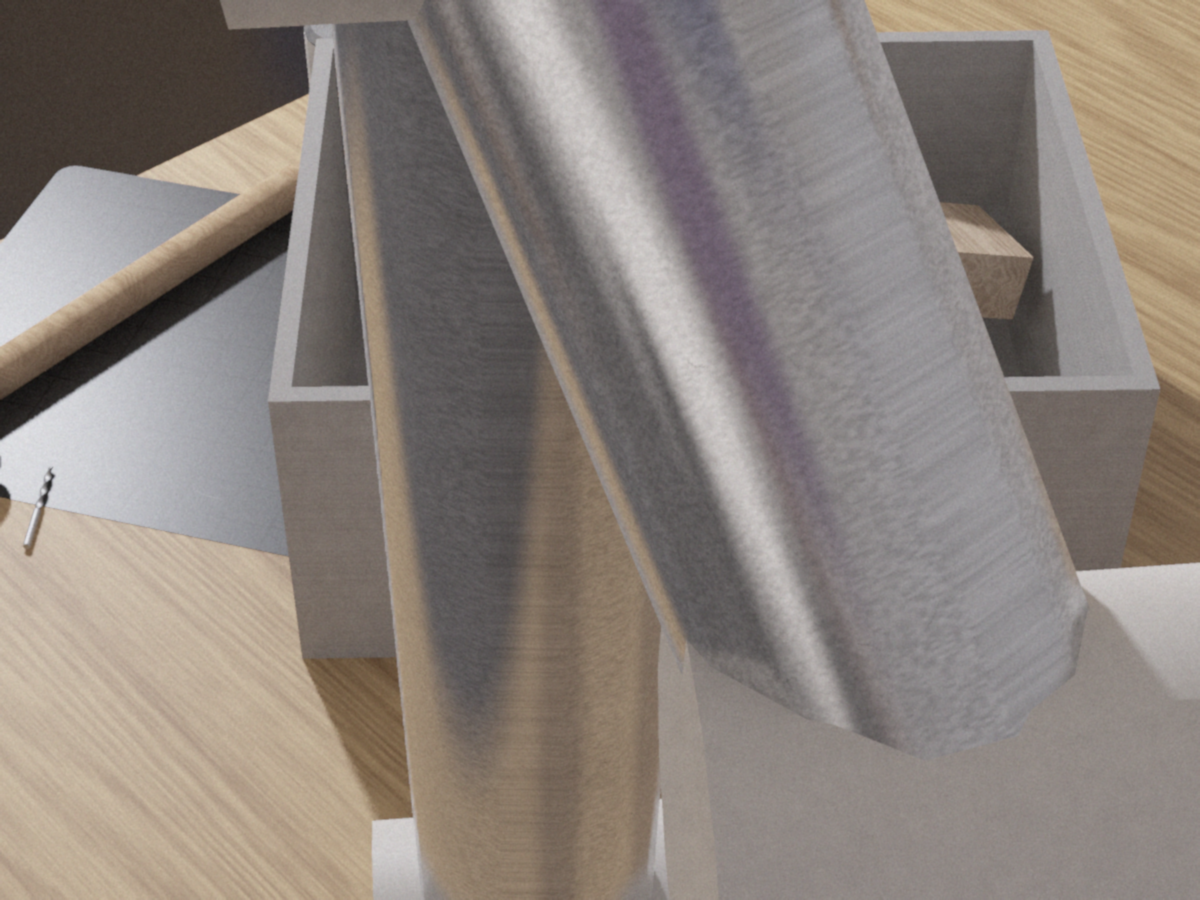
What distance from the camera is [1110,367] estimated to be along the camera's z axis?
106.2 cm

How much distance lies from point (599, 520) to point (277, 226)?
880 mm

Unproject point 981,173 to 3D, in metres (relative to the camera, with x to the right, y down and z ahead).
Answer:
(0.218, -0.158, 1.284)

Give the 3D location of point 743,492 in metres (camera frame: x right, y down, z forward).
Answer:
(0.025, 0.008, 0.399)

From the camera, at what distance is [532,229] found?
40.0 cm

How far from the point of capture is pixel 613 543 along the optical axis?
1.804 ft

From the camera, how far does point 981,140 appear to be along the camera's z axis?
49.93 inches

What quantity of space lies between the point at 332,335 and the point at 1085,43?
623 millimetres

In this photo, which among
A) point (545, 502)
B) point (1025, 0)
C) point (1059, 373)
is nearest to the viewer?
point (545, 502)

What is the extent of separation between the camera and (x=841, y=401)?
0.39m

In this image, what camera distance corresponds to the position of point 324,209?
116.3cm

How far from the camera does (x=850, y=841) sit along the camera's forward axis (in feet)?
1.32

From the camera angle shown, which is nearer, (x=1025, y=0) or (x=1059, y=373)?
(x=1059, y=373)

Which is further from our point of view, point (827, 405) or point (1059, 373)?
point (1059, 373)

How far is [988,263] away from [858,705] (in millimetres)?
802

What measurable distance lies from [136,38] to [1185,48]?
2.00 meters

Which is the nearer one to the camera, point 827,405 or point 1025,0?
point 827,405

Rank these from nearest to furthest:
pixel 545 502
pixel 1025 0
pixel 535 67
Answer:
pixel 535 67
pixel 545 502
pixel 1025 0

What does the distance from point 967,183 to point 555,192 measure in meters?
0.93

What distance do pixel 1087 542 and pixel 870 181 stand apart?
2.335 ft

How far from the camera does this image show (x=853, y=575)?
399mm

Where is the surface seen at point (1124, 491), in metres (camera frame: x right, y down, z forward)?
(0.246, 0.019, 1.053)

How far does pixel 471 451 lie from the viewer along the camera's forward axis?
0.51 metres
